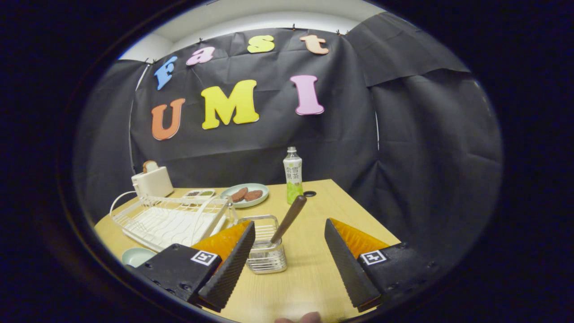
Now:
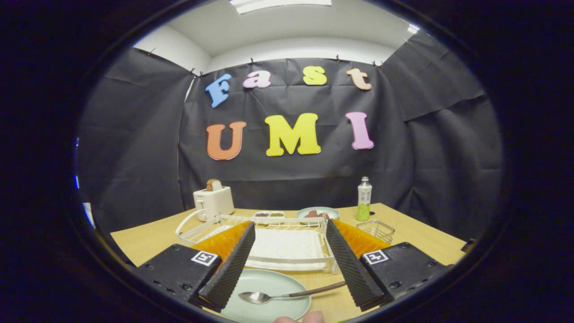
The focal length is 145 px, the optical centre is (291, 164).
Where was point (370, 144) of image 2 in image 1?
[319, 109]
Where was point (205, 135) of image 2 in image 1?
[151, 118]
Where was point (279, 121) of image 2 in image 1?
[215, 92]
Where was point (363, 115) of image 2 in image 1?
[312, 78]
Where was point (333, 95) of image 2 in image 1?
[279, 60]
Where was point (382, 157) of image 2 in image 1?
[337, 125]
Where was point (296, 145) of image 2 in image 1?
[232, 114]
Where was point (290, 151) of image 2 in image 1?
[226, 122]
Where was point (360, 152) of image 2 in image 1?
[307, 118]
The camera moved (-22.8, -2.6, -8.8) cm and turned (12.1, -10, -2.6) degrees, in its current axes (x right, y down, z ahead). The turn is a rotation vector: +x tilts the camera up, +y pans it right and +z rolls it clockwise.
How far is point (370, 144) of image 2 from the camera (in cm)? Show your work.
Same point in image 1: (319, 109)
Lens distortion: too large to triangulate
Depth by eye ≈ 87.7 cm
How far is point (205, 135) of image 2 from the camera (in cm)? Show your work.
Same point in image 1: (151, 118)
Lens distortion: too large to triangulate
Depth by eye ≈ 91.2 cm
